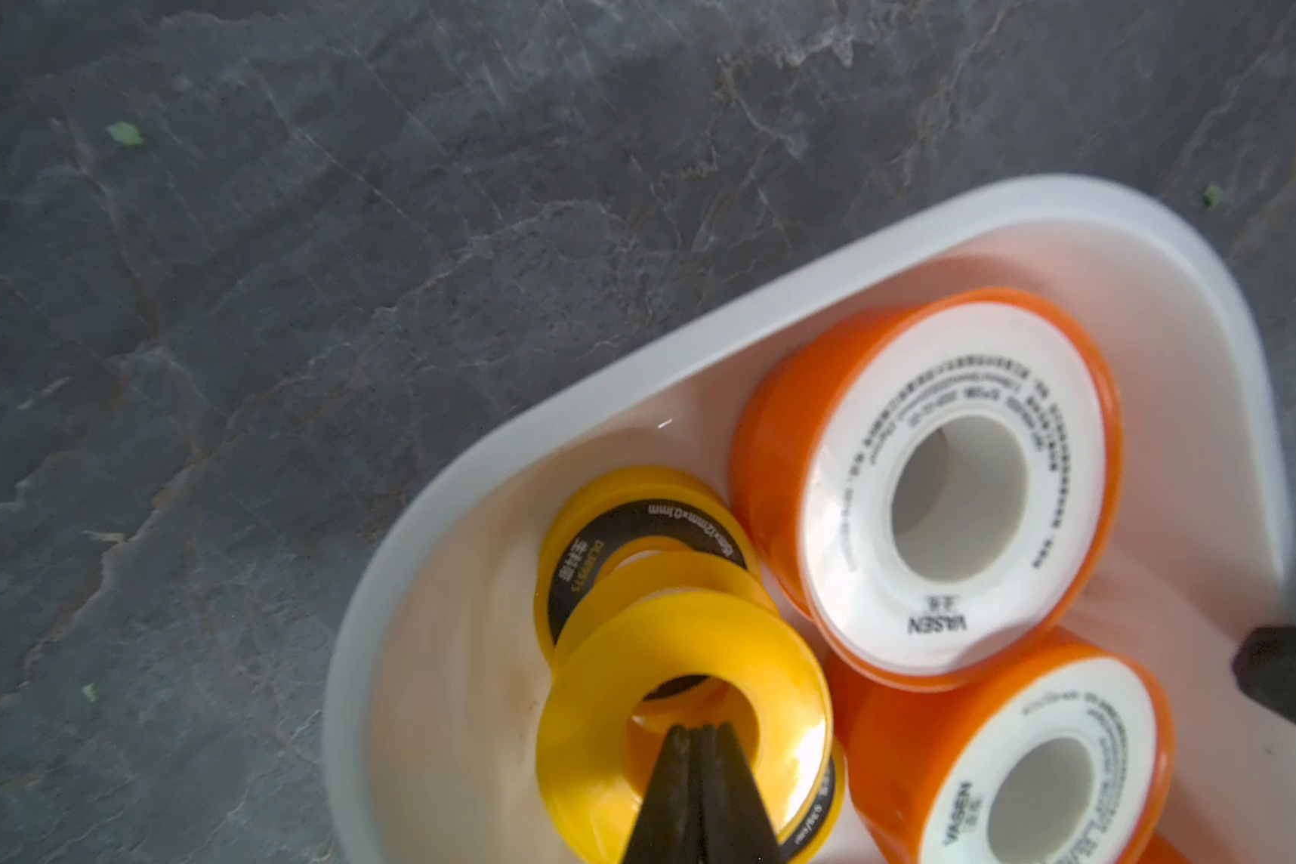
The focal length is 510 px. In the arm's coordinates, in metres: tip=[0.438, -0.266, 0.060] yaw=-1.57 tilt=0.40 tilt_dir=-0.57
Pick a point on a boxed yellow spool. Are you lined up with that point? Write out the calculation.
Boxed yellow spool: pixel (607, 754)
Going straight down, the gripper lands at: (695, 733)
Offset right in the image ~ -0.017 m
Offset up in the image ~ 0.000 m
Image right, in the arm's axes = (cos(yaw), sin(yaw)) = (cos(-1.57), sin(-1.57)) = (0.001, -1.000)
Image up, in the arm's axes = (-sin(yaw), cos(yaw)) = (1.000, 0.001)
Move = offset right * image right + offset up * image up = -0.017 * (0.001, -1.000) + 0.000 * (1.000, 0.001) = (0.000, 0.017) m
Goal = tip + move = (0.438, -0.266) + (0.000, 0.017) = (0.438, -0.249) m
Length of the move = sqrt(0.000**2 + 0.017**2) = 0.017 m
Lined up (within 0.02 m)? 0.017 < 0.02, so yes
